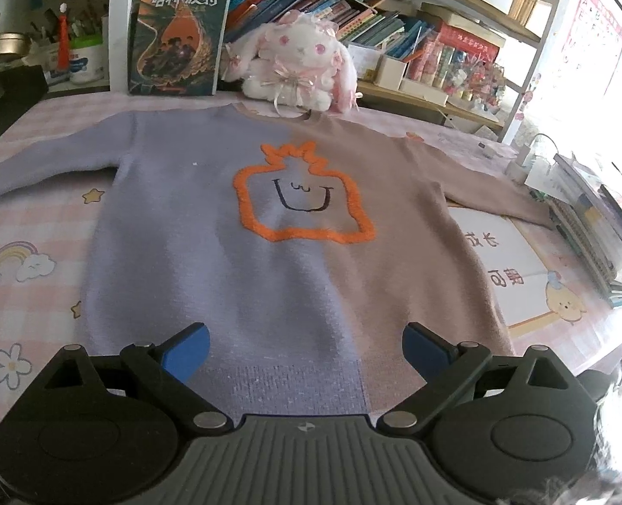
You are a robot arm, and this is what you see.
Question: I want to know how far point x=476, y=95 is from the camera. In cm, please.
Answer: It's roughly 68.1 cm from the lens.

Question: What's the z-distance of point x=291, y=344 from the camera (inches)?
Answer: Roughly 8.4 in from the viewpoint.

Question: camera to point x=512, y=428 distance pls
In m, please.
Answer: Roughly 0.047 m from the viewpoint.

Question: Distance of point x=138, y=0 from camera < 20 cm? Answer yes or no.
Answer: no

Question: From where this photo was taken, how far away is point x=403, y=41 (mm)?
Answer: Its depth is about 596 mm.

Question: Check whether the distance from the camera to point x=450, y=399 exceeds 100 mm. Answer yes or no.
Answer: no

